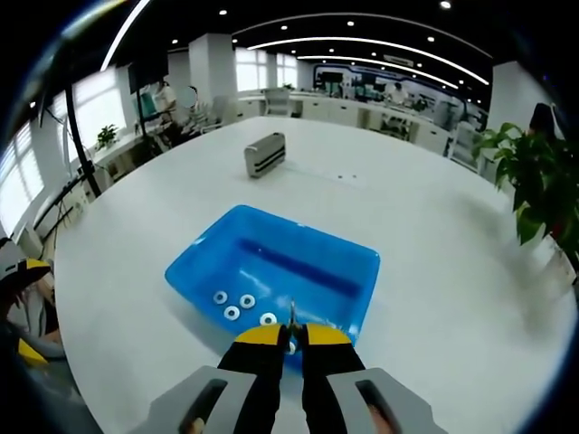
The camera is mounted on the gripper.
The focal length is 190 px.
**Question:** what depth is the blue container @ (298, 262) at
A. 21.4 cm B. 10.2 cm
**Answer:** A. 21.4 cm

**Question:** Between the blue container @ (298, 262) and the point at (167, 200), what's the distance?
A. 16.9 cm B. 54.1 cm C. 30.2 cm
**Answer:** C. 30.2 cm

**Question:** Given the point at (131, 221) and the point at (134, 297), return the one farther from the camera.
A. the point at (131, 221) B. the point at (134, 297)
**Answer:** A. the point at (131, 221)

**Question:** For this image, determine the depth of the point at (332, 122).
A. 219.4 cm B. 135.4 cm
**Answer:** A. 219.4 cm

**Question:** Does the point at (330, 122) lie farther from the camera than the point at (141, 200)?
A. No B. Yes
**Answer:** B. Yes

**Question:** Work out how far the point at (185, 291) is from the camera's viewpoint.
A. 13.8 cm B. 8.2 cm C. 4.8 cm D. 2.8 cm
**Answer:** A. 13.8 cm

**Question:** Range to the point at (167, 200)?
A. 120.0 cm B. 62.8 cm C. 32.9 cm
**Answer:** C. 32.9 cm

